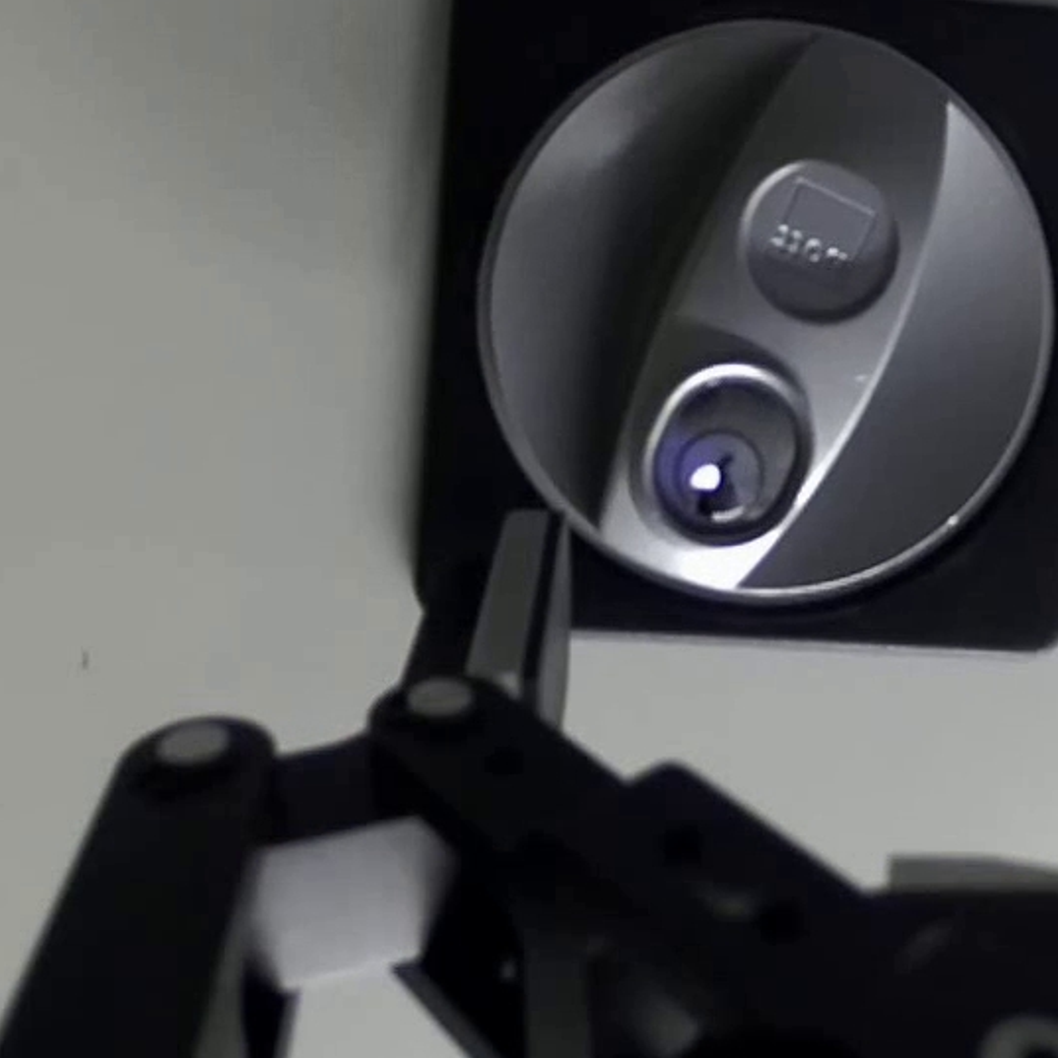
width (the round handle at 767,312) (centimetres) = 7.5
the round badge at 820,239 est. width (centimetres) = 1.9
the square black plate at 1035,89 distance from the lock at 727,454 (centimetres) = 6.5
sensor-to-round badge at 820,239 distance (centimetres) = 16.5
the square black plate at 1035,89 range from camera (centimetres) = 17.9
